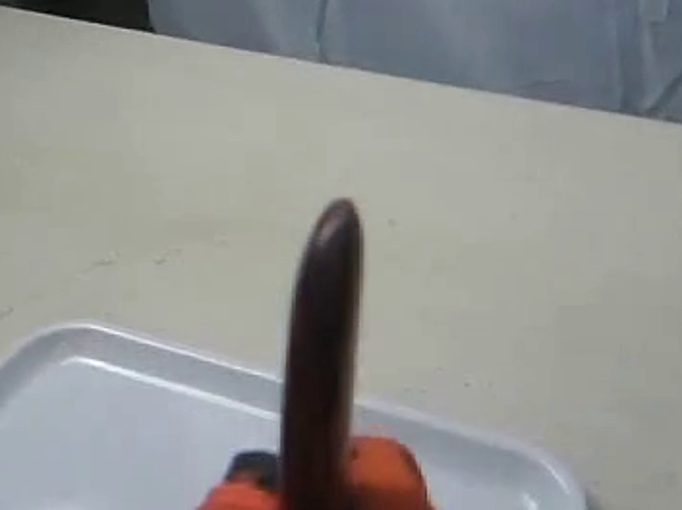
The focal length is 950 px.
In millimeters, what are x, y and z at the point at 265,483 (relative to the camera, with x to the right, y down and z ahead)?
(-8, 25, 104)

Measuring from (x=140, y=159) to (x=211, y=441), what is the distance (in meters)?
0.25

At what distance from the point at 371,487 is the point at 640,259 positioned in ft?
1.25

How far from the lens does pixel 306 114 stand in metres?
0.60

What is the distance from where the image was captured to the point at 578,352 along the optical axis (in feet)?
1.34

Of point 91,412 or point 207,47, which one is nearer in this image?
point 91,412

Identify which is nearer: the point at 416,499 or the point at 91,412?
the point at 416,499

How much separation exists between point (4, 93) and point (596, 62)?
0.43 metres

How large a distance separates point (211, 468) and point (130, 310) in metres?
0.12

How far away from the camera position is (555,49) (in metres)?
0.71

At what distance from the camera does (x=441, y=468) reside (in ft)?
1.18

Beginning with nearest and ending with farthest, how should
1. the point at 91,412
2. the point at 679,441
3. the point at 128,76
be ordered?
1. the point at 679,441
2. the point at 91,412
3. the point at 128,76

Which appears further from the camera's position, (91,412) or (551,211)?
(551,211)

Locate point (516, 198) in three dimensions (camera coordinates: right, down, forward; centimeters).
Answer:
(9.3, -3.0, 50.8)

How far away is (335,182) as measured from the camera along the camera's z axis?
0.54m

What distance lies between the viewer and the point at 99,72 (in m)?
0.69

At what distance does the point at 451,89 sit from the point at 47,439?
0.35 m

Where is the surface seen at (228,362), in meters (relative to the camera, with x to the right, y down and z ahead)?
(-0.048, 0.046, 0.407)

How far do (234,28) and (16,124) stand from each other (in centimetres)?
26.9

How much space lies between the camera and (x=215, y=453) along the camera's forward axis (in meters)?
0.38

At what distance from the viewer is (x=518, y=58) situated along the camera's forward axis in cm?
73.1

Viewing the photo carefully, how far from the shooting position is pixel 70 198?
55.0 centimetres

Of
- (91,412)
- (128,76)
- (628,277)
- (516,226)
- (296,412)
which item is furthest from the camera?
(128,76)
